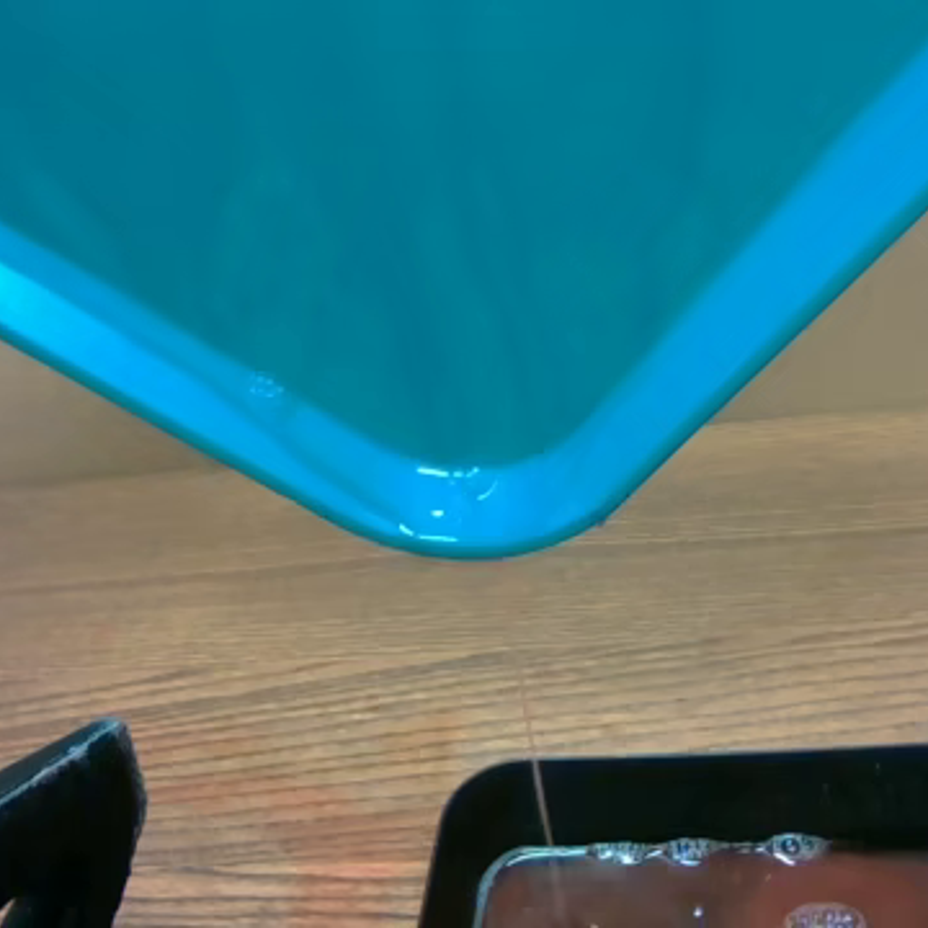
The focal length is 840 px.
Q: to reach the black tray near [467, 800] the gripper should move how much each direction in its frame
A: The move is 2.3 cm left, 14.3 cm down and 13.0 cm forward.
